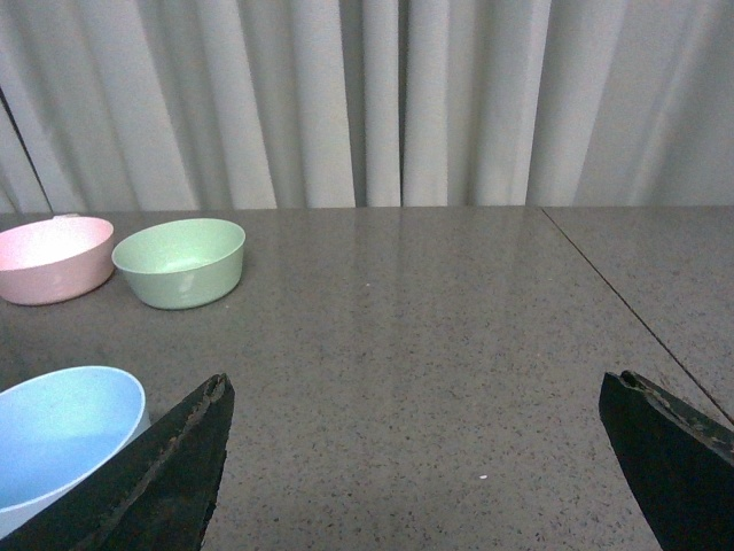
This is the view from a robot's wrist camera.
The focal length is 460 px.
Q: As viewed from the wrist camera, by how much is the blue cup at (57,431) above or below the gripper's line (centimetres)? No need to be exact.
A: 11 centimeters down
Q: Give the horizontal offset in the image from the fingertips to the blue cup at (57,431). (in centimetres) No need to be exact.
A: 16 centimeters left
Q: Report the distance the blue cup at (57,431) lies ahead of the fingertips along the gripper's heading. (in centimetres) No need to be exact.
A: Roughly 8 centimeters
